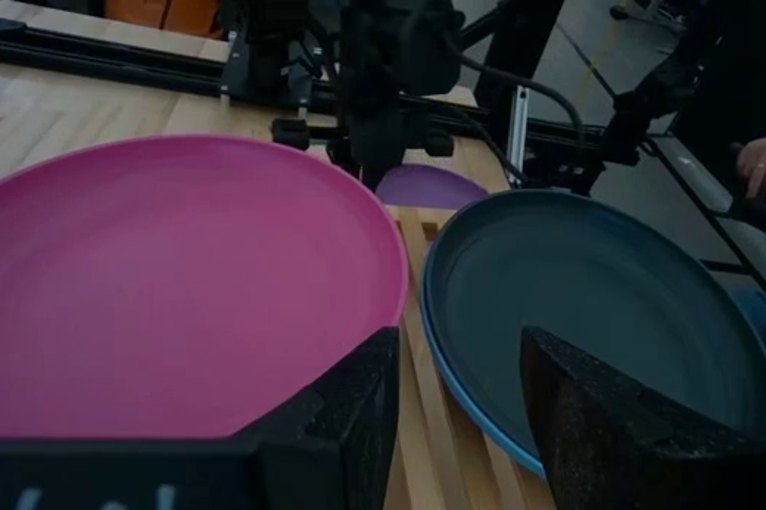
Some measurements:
Which side of centre, right or left, is the only one the part of the pink plate seen at (180, 266) is present in? Answer: left
Using clock directions with 12 straight ahead, is the round dark grey plate seen at (547, 263) nearer 3 o'clock or 9 o'clock for someone in front of the camera facing it? Answer: 9 o'clock
